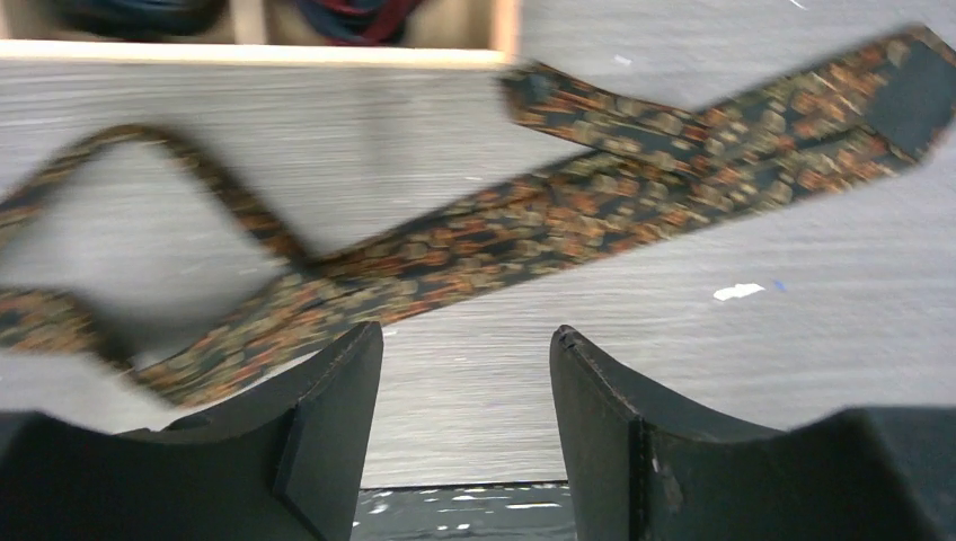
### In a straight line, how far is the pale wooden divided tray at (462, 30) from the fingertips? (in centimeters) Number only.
15.9

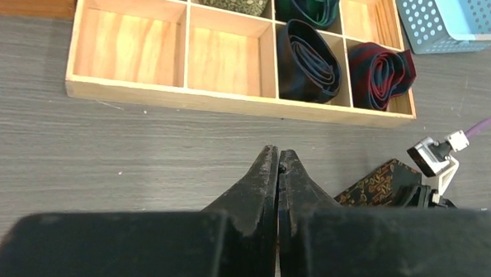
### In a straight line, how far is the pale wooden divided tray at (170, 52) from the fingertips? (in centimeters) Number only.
32.6

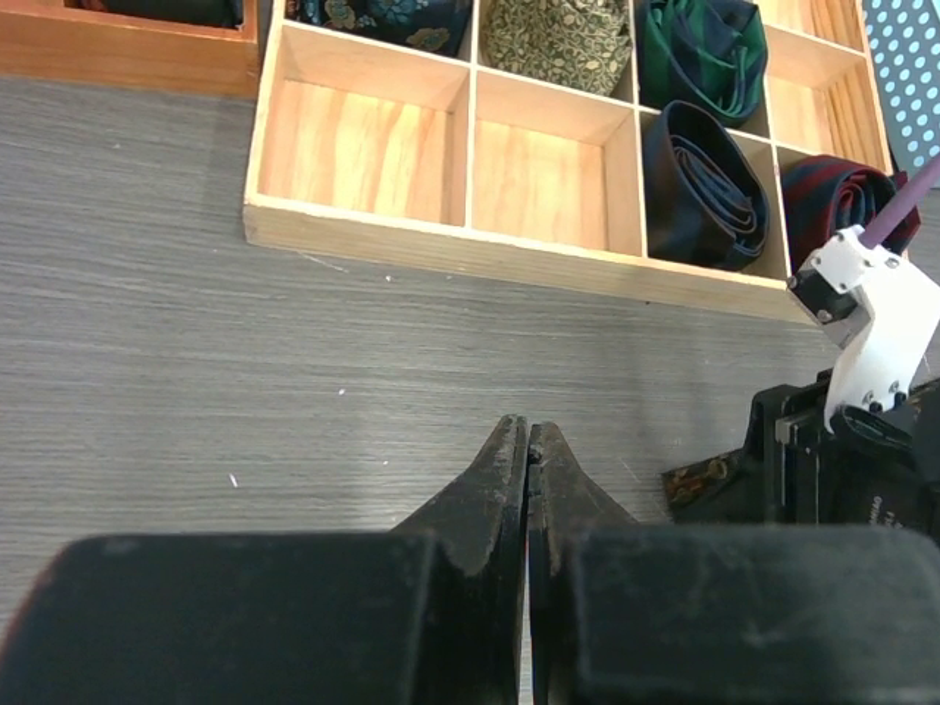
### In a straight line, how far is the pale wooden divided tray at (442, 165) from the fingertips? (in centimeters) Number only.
28.9

